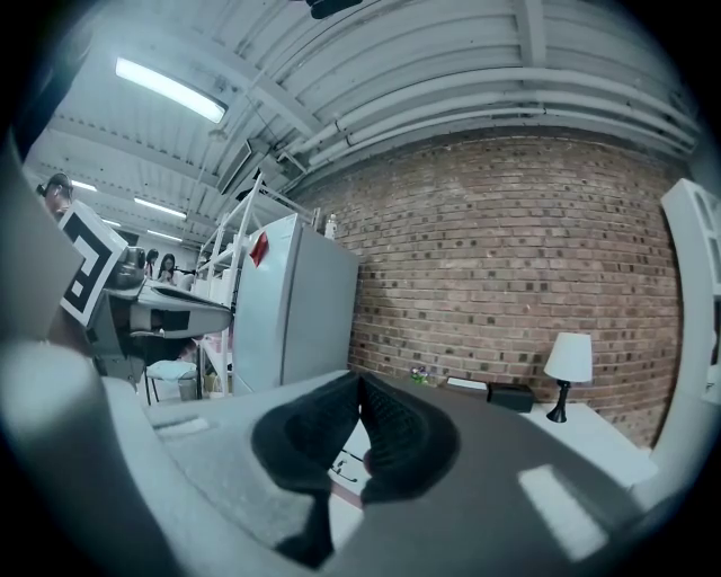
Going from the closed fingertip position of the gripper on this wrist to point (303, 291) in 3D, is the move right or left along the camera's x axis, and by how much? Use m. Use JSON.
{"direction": "left", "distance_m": 0.251}

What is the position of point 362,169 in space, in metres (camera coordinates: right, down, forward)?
(0.021, -1.133, 1.421)

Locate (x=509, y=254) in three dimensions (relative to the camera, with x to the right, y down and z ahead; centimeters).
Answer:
(79.4, -18.8, 72.6)

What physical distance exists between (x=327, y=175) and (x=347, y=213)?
2.456 ft

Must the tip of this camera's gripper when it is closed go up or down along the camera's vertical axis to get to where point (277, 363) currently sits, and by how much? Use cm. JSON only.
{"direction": "down", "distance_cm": 25.5}

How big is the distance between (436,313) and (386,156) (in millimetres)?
1394

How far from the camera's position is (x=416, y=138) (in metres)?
1.134

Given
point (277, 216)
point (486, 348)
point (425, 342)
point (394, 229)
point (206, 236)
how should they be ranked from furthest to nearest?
1. point (206, 236)
2. point (277, 216)
3. point (394, 229)
4. point (425, 342)
5. point (486, 348)

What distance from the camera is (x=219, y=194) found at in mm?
2505

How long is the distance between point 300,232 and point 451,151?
4.041 ft

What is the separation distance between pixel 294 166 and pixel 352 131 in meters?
0.809

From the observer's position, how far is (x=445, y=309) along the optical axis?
0.879 meters

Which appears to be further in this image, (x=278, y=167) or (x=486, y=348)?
(x=278, y=167)

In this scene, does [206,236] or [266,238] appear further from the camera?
[206,236]

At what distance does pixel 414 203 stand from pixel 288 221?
83.5cm

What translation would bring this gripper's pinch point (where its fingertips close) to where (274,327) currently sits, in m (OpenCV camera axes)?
(-0.341, 0.101, 0.537)

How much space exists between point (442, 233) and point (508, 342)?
27.64 inches

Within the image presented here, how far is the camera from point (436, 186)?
1002mm

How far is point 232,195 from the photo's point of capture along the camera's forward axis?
218.0cm

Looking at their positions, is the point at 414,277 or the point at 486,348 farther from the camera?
the point at 414,277

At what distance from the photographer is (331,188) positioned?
1.609 meters

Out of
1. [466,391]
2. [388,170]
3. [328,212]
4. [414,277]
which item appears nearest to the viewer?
[466,391]

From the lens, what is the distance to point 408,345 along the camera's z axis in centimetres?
95.9

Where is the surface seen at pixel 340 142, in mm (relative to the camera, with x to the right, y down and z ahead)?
(-169, -1298, 1230)

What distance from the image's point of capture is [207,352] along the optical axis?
1.143 metres

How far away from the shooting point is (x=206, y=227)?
3219 millimetres

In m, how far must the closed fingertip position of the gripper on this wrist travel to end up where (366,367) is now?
1.078
